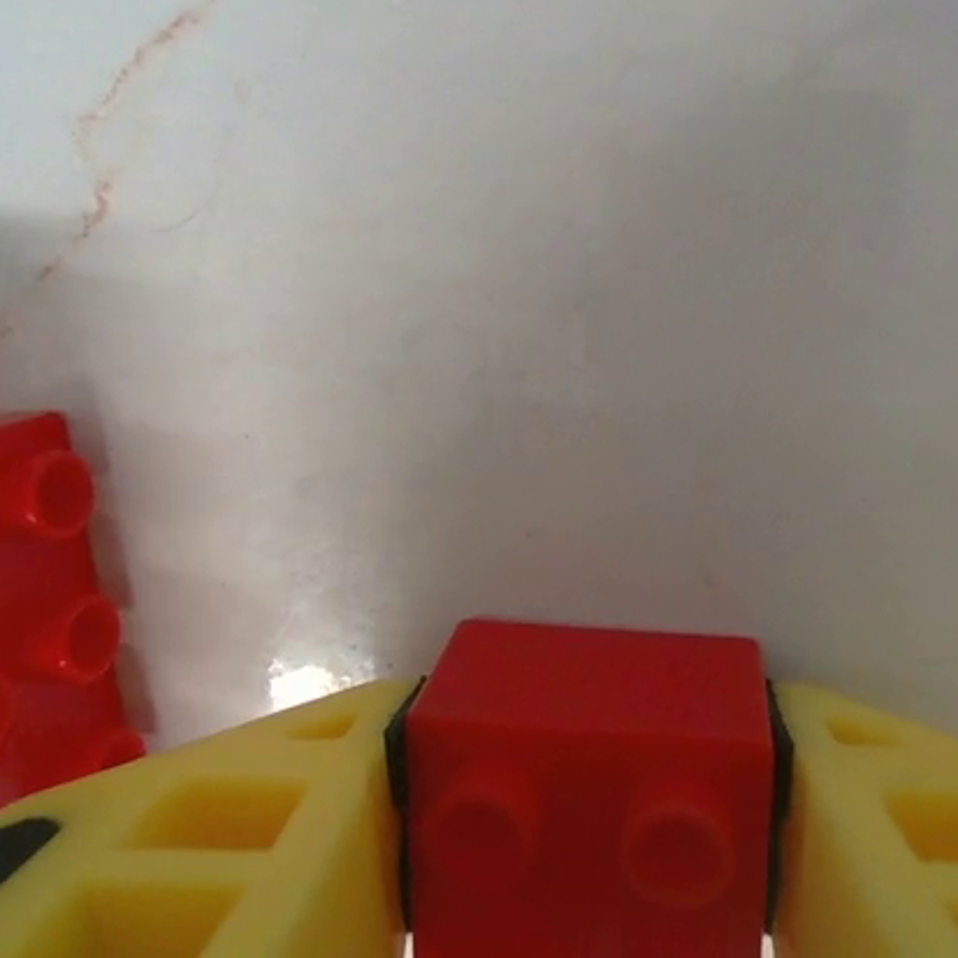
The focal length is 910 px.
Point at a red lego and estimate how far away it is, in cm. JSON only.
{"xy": [590, 766], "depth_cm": 7.5}
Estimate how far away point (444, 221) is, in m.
0.089
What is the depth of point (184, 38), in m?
0.089
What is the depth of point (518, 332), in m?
0.090
